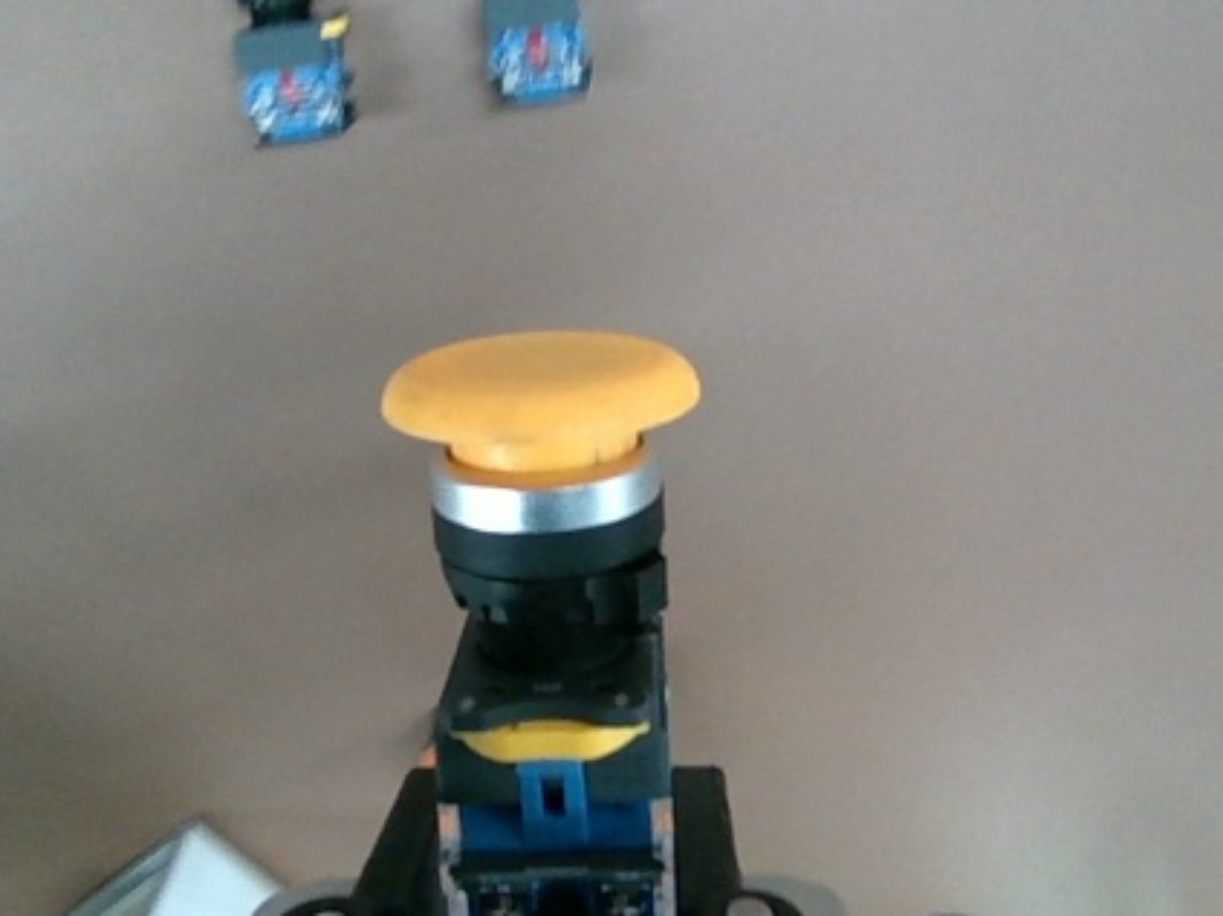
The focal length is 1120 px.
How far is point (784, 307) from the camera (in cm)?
46.2
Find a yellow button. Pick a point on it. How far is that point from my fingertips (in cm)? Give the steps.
Where the fingertips would meet: at (563, 827), depth ≈ 16.4 cm
Yellow button: at (556, 400), depth ≈ 13.1 cm
Forward = object depth - fingertip depth = 13.1 - 16.4 = -3.3 cm
Right of the fingertips ≈ 0.1 cm
Down from the fingertips ≈ -6.2 cm
Distance = √(forward² + right² + down²) = √((-3.3)² + 0.1² + (-6.2)²) = 7.0 cm
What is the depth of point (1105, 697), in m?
0.545
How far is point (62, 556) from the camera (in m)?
0.497
